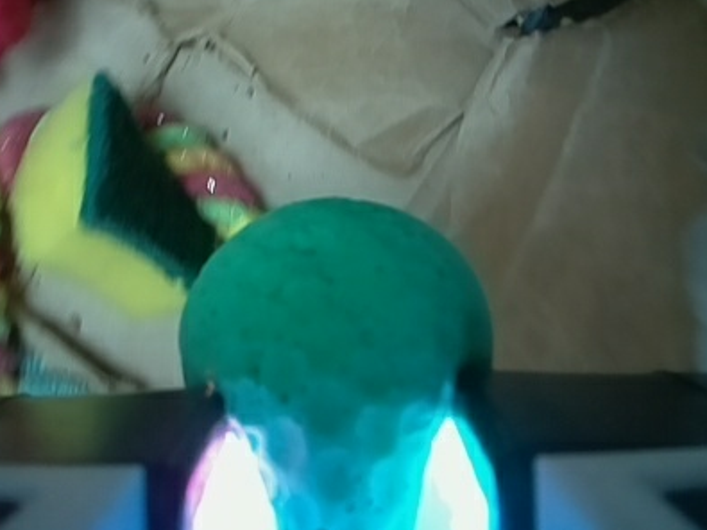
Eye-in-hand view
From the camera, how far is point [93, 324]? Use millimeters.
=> About 187 millimeters
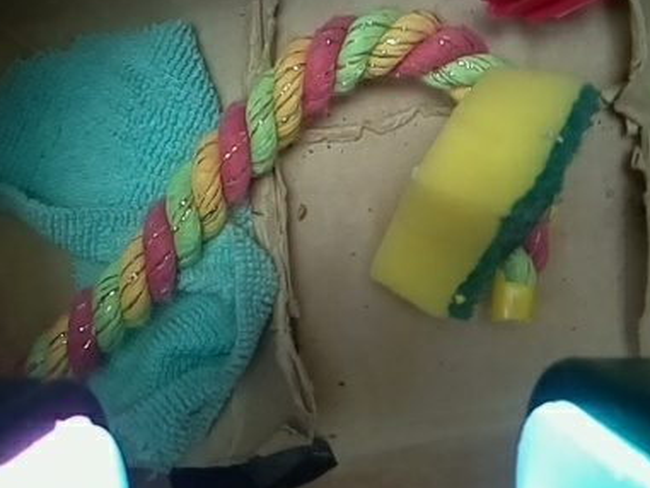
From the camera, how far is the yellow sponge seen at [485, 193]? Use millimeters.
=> About 117 millimeters
